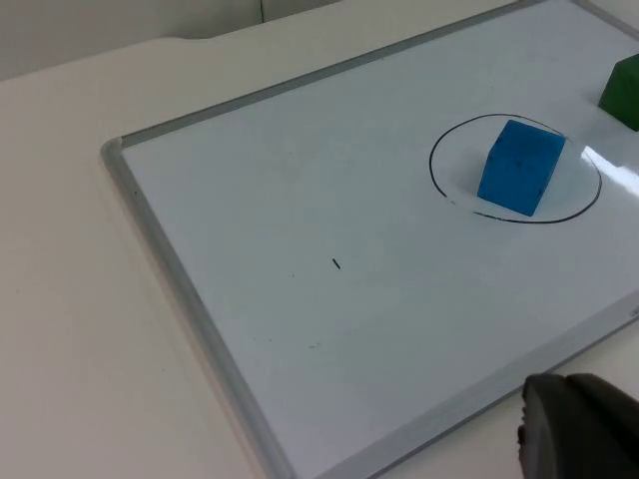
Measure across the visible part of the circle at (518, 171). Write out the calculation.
Actual size ≈ 14.8 cm
Edges: (435, 143), (598, 198)
Apparent size = √((598 − 435)² + (198 − 143)²) = 172 px
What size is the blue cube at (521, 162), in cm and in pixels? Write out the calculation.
Actual size ≈ 6.8 cm
Edges: (504, 207), (535, 128)
Apparent size = √((535 − 504)² + (207 − 128)²) = 85 px
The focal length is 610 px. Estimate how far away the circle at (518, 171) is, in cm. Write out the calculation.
Distance from the camera = focal length × actual size ÷ apparent size = 610 × 14.8 ÷ 172 = 52.5 cm
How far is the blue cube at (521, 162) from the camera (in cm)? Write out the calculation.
Distance from the camera = focal length × actual size ÷ apparent size = 610 × 6.8 ÷ 85 = 48.8 cm
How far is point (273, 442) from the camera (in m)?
0.389
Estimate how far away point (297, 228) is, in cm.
50.7
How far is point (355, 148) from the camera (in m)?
0.570
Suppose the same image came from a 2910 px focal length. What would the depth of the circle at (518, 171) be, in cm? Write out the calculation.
Distance from the camera = focal length × actual size ÷ apparent size = 2910 × 14.8 ÷ 172 = 250.4 cm
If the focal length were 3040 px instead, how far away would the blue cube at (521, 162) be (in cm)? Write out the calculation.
Distance from the camera = focal length × actual size ÷ apparent size = 3040 × 6.8 ÷ 85 = 243.2 cm
